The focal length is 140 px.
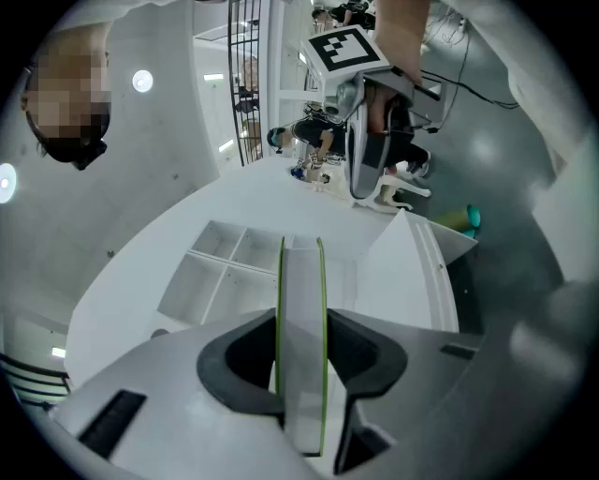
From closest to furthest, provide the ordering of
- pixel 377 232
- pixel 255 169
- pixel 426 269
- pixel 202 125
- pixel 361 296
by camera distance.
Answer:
pixel 426 269 < pixel 361 296 < pixel 377 232 < pixel 255 169 < pixel 202 125

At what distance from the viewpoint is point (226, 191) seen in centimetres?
155.9

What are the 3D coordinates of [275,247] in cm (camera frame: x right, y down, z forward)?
(-18.0, 7.0, 105.3)

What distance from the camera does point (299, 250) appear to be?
111mm

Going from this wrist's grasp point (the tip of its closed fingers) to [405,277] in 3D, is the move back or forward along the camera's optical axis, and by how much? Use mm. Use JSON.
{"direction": "forward", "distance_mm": 387}

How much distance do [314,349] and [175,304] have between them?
1.042 metres

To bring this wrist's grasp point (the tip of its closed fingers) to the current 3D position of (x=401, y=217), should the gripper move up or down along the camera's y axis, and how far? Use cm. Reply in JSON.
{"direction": "up", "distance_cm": 16.0}

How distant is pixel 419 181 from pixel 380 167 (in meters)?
1.794

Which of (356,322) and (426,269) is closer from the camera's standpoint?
(356,322)

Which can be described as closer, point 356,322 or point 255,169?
point 356,322

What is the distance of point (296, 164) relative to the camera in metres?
2.085

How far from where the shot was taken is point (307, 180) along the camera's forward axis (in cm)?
175.5

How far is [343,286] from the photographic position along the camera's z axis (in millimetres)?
969

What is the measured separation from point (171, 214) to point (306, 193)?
1623mm

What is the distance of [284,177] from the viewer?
1798mm

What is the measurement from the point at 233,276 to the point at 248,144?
5.021m

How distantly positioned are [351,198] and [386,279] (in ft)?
3.547

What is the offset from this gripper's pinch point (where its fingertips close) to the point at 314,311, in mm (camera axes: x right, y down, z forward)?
(3, -1, -16)

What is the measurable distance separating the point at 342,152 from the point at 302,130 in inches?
18.13

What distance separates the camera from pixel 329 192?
1.615 m

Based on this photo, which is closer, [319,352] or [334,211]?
[319,352]

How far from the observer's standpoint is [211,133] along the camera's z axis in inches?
155.41

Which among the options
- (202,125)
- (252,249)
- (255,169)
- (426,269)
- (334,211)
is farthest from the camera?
(202,125)

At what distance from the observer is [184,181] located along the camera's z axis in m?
4.369

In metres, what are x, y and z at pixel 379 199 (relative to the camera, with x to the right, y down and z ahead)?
(0.904, -0.447, 1.446)

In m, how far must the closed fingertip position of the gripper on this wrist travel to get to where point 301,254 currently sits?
0.041

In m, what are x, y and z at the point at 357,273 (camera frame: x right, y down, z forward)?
(0.431, 0.260, 1.000)
